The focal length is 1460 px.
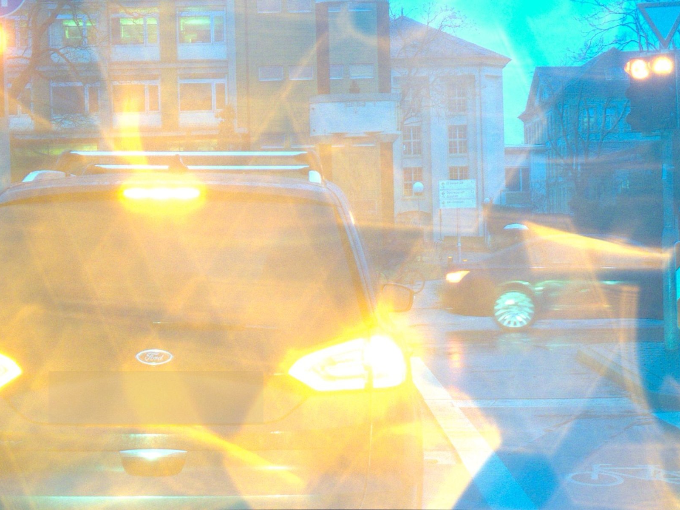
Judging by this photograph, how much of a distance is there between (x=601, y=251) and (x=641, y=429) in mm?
1539

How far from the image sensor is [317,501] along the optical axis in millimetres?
4660

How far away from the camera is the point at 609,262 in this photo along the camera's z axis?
1261 centimetres

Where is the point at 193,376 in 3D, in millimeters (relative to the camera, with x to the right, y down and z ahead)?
(-477, 395, 4747)

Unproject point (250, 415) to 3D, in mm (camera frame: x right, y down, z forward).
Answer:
(-291, 518, 4746)

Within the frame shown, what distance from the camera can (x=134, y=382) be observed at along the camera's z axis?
4.72 meters

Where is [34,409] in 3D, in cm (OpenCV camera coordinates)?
(-98, 49, 467)

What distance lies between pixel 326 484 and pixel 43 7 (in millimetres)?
8752

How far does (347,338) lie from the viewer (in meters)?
4.80

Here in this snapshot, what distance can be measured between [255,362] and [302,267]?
352 mm

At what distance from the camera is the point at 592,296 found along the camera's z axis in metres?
12.6

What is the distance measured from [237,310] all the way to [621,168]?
832 centimetres

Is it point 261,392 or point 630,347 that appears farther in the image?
point 630,347

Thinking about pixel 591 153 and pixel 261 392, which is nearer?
pixel 261 392

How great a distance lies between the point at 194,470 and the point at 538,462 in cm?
825

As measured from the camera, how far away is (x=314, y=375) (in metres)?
4.82

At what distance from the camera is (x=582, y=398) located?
41.1ft

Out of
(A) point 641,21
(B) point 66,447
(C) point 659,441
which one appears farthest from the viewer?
(A) point 641,21

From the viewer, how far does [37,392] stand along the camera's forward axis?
4676 millimetres

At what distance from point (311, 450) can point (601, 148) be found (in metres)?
8.34

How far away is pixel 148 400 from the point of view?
4.73m

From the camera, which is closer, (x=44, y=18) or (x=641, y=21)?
(x=44, y=18)

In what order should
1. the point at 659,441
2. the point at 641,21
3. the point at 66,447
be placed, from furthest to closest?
the point at 641,21
the point at 659,441
the point at 66,447
